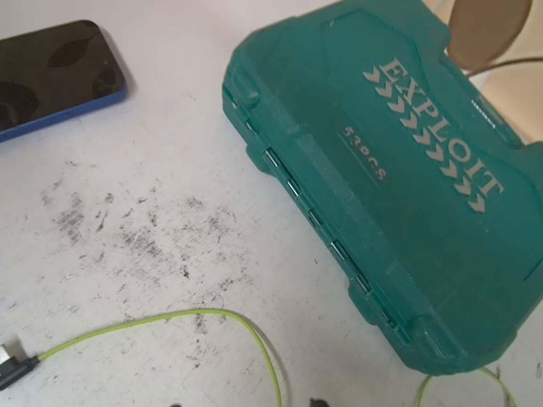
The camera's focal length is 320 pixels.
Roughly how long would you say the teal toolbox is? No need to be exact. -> About 24 cm.
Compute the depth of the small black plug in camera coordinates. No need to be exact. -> About 17 cm.
